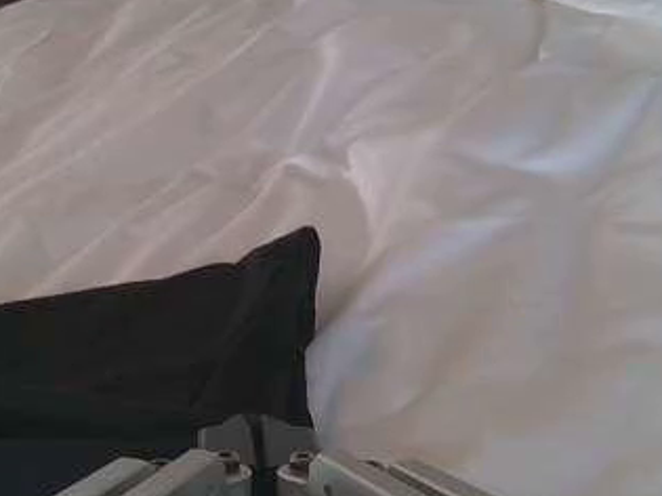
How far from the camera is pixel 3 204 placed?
23.93 inches

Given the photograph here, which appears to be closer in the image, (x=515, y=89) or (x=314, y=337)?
(x=314, y=337)

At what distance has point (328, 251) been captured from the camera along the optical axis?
18.83 inches

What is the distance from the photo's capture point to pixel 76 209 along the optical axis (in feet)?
1.924

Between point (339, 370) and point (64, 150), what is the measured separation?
1.380 ft

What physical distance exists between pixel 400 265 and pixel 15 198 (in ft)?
1.115

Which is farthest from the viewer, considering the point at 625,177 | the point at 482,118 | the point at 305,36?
the point at 305,36

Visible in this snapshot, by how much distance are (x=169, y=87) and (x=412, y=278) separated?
455 mm

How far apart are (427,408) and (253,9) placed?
2.733ft

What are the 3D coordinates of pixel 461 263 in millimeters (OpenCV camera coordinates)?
(64, 8, 423)

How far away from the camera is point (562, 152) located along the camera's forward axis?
1.660ft

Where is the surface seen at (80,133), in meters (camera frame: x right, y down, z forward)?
(-0.226, -0.104, 0.722)

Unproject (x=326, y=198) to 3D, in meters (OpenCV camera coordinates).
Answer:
(-0.004, -0.032, 0.543)

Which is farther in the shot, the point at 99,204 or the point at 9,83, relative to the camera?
the point at 9,83

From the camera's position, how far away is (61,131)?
0.741 m

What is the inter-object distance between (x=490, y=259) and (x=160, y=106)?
415mm

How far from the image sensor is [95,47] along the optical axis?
3.472 feet

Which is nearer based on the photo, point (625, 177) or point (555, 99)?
point (625, 177)

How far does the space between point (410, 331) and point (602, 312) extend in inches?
3.21

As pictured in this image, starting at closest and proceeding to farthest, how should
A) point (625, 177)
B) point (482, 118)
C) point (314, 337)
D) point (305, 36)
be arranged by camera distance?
1. point (314, 337)
2. point (625, 177)
3. point (482, 118)
4. point (305, 36)

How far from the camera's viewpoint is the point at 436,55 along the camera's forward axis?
73.6 centimetres

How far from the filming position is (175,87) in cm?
78.5

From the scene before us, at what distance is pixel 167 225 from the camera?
54.6cm
